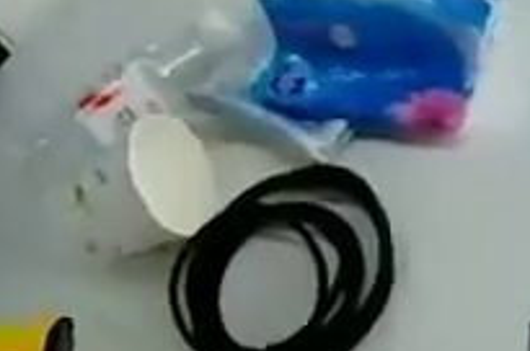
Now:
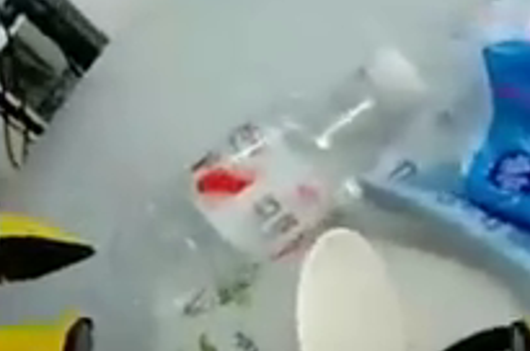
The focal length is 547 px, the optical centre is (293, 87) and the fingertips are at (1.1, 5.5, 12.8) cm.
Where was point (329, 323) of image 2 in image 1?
[157, 170]
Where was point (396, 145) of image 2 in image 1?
[216, 74]
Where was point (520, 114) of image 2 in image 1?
[292, 41]
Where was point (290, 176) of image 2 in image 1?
[142, 94]
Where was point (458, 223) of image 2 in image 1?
[249, 112]
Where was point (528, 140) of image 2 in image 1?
[295, 57]
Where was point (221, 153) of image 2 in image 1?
[98, 87]
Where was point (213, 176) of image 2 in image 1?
[90, 97]
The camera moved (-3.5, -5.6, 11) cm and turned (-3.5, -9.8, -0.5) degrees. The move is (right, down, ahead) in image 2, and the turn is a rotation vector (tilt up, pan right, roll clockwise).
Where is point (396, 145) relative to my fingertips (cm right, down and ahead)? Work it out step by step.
Match in image 1: (216, 74)
Lens distortion: small
With the camera's turn undone = (216, 74) rotated by (3.5, 9.8, 0.5) degrees = (310, 40)
Shift in y = 40 - 145 = -105 px
Pixels from centre = 40 - 87 = -47 px
Depth = (focal length · move down - pixels from centre · move ahead) / shift = (547 · (-5.6) - (-47) · 11) / (-105) = (-3063.2 - (-517)) / (-105) = -2546.2 / (-105) = 24.2 cm
Right of the camera = (x - centre x) · depth / focal length = (396 - 293) · 24.2 / 547 = 4.6 cm
Down from the camera = (y - centre y) · depth / focal length = (145 - 87) · 24.2 / 547 = 2.6 cm
Offset = (right, down, depth) - fingertips = (4.6, 2.6, 24.2) - (1.1, 5.5, 12.8) = (3.5, -2.9, 11.4) cm
Would closing now pinch that exact spot? no
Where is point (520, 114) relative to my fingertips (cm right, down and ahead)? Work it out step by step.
Match in image 1: (292, 41)
Lens distortion: too large to triangulate
Depth ≈ 20.1 cm
Right of the camera ≈ 8.9 cm
Down from the camera ≈ 1.1 cm
Offset = (right, down, depth) - fingertips = (8.9, 1.1, 20.1) - (1.1, 5.5, 12.8) = (7.8, -4.4, 7.3) cm
Would closing now pinch that exact spot? no
